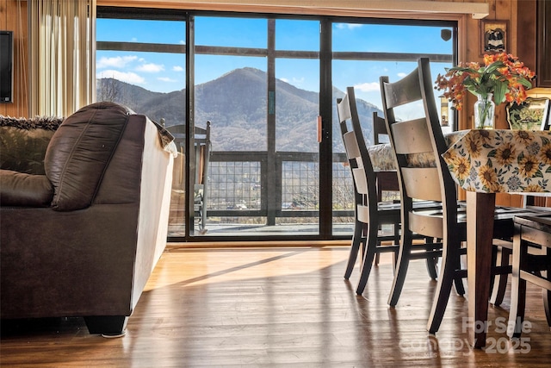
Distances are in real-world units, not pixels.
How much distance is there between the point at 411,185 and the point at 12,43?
12.6ft

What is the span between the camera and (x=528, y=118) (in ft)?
13.2

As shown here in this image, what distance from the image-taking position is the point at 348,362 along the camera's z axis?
1.55m

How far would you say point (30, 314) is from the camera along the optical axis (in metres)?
1.77

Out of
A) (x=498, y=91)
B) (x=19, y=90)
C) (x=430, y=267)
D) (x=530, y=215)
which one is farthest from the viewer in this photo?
(x=19, y=90)

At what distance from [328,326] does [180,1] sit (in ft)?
11.2

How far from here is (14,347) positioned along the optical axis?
171 centimetres

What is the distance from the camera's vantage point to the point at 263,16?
4582 millimetres

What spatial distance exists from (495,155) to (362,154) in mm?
965

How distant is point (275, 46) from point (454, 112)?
1.85 meters

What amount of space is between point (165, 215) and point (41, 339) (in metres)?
1.68

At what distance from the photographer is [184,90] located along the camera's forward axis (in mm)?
4516

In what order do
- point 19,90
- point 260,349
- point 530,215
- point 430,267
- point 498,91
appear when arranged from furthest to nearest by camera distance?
point 19,90 > point 430,267 > point 498,91 > point 530,215 > point 260,349

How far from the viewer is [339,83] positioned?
4688 millimetres

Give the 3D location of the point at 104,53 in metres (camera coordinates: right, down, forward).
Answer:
(-1.57, -1.19, 4.47)

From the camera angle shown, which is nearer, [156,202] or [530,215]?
[530,215]

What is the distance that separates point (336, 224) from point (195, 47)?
212 centimetres

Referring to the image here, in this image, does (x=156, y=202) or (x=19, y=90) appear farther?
(x=19, y=90)

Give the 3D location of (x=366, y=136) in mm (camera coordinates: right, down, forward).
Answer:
(903, -471, 4855)

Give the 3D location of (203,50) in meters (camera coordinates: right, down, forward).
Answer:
(-0.67, -1.25, 4.56)

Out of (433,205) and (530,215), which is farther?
(433,205)

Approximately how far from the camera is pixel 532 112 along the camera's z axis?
13.9ft

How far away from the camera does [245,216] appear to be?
15.1 ft
